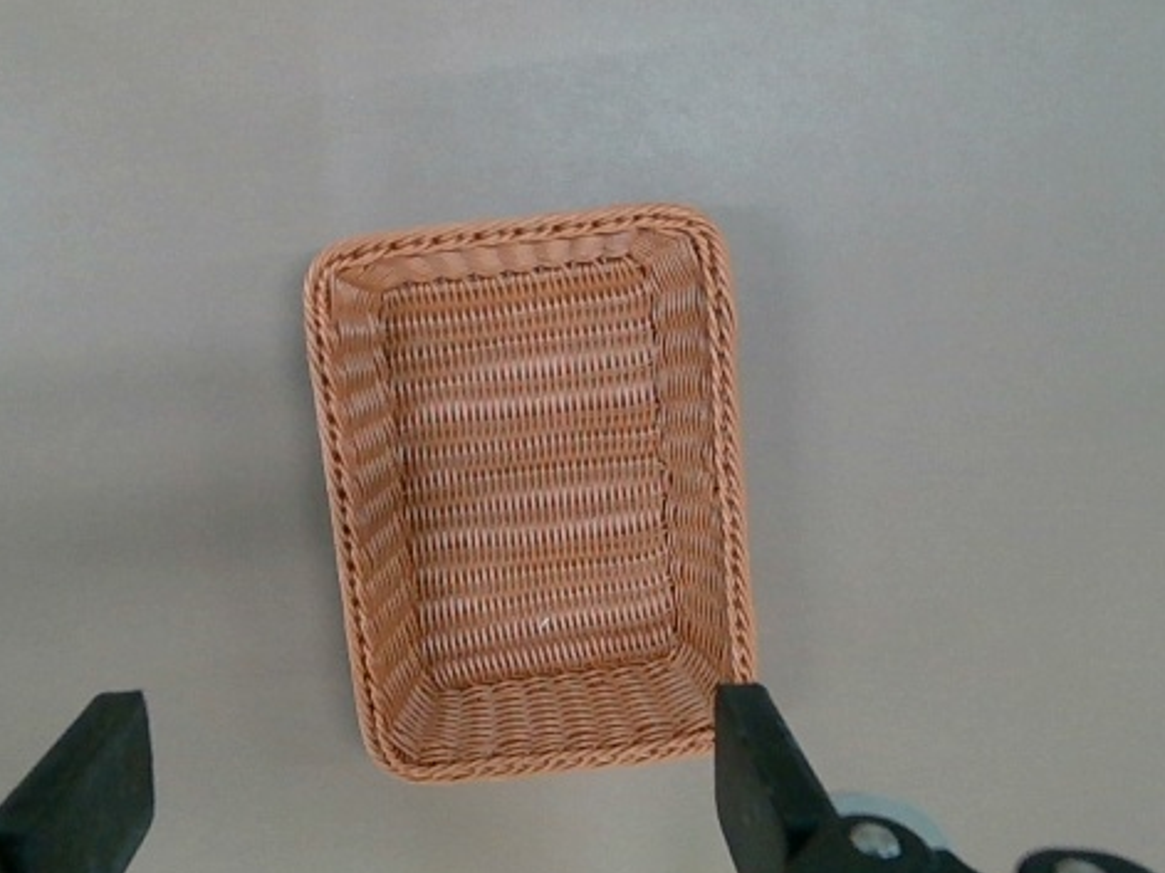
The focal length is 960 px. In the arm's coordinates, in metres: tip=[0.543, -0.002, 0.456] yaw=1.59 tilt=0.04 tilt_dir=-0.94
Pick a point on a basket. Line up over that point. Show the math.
Basket: at (523, 377)
Going straight down, the gripper lands at: (497, 351)
Offset right in the image ≈ 0.017 m
Offset up in the image ≈ -0.016 m
Image right, in the arm's axes = (cos(yaw), sin(yaw)) = (cos(1.59), sin(1.59)) = (-0.019, 1.000)
Image up, in the arm's axes = (-sin(yaw), cos(yaw)) = (-1.000, -0.019)
Move = offset right · image right + offset up · image up = 0.017 · (-0.019, 1.000) + (-0.016) · (-1.000, -0.019) = (0.016, 0.017) m
Target = tip + move = (0.543, -0.002) + (0.016, 0.017) = (0.559, 0.015) m
Distance to move = √(0.016² + 0.017²) = 0.023 m
Lined up before the move (within 0.02 m)? 0.023 ≥ 0.02, so no
